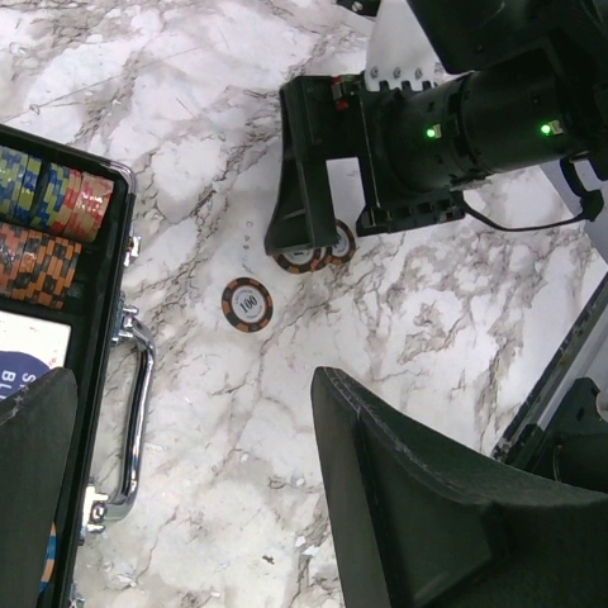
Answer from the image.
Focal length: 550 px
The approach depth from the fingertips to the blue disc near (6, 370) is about 0.07 m.
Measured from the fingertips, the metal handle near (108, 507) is 0.18 m away.
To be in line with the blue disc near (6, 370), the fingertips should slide 0.10 m left.
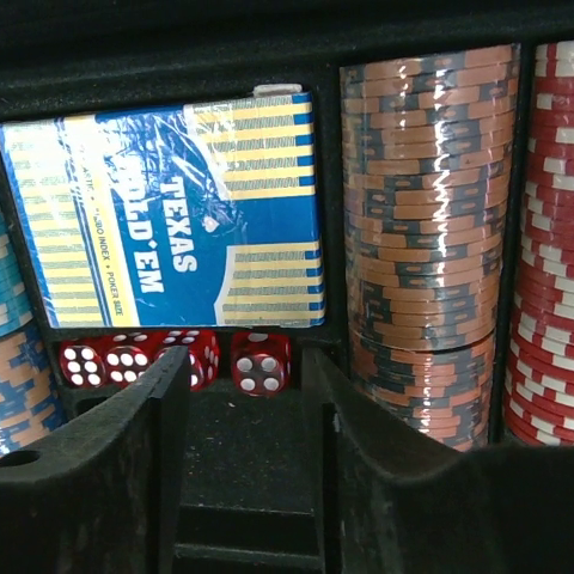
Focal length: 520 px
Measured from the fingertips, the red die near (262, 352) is 0.01 m away.
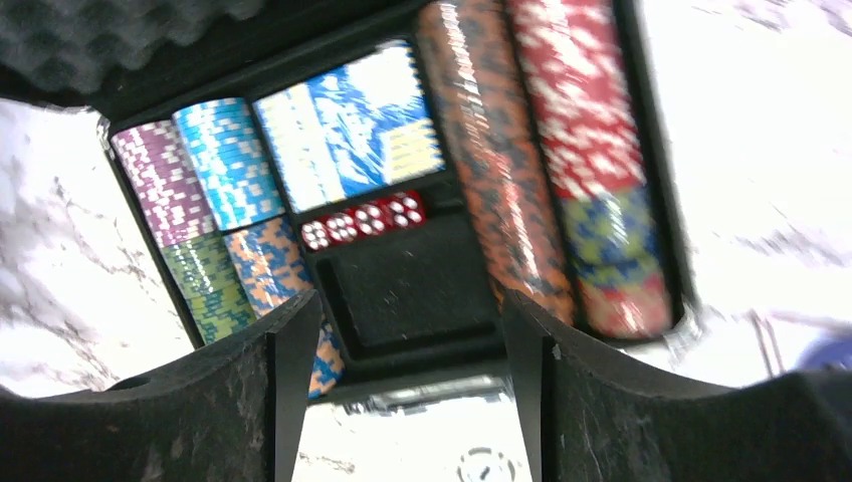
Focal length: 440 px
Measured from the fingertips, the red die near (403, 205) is 0.10 m away.
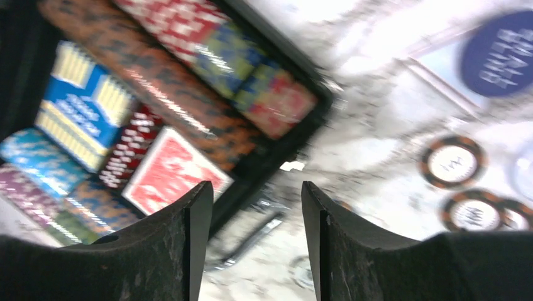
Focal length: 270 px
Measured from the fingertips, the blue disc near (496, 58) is 0.17 m away.
